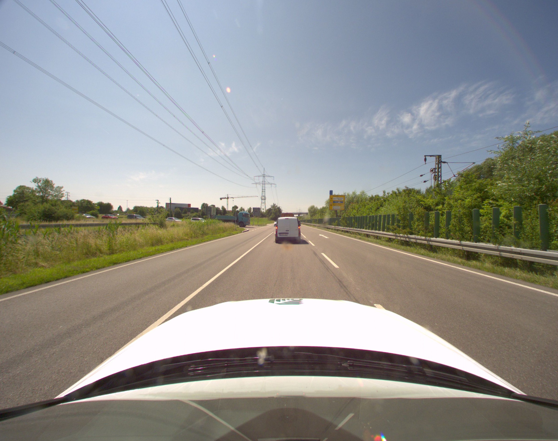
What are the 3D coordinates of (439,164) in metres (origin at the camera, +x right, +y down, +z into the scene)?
(16.66, -5.79, 22.22)

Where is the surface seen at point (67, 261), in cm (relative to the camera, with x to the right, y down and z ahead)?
(-815, 159, 790)

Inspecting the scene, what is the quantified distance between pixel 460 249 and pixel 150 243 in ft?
50.8

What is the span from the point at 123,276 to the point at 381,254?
949 cm

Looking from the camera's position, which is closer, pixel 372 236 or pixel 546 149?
pixel 546 149

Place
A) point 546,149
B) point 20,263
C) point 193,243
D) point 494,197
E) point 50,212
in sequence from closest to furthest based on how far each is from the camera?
point 20,263, point 546,149, point 494,197, point 193,243, point 50,212

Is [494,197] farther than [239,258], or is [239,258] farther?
[494,197]

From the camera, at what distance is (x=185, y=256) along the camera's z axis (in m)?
9.30

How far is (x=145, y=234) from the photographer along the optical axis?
13.0 meters

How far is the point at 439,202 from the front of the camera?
13.3 meters

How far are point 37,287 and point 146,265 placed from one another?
2622mm

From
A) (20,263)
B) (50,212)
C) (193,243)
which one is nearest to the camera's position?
(20,263)

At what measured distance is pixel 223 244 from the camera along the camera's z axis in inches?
545

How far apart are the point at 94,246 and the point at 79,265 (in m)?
2.85

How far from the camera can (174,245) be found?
39.9 feet

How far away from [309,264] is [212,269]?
3210mm

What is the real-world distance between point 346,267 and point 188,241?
11.5m

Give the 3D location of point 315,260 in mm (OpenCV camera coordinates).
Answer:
(1257, 1534, 7951)

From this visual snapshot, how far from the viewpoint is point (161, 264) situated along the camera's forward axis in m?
7.53

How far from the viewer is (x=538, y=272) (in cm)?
568

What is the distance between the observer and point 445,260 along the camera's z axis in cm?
767

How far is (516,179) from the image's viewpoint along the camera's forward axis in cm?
897

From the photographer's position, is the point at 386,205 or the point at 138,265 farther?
the point at 386,205
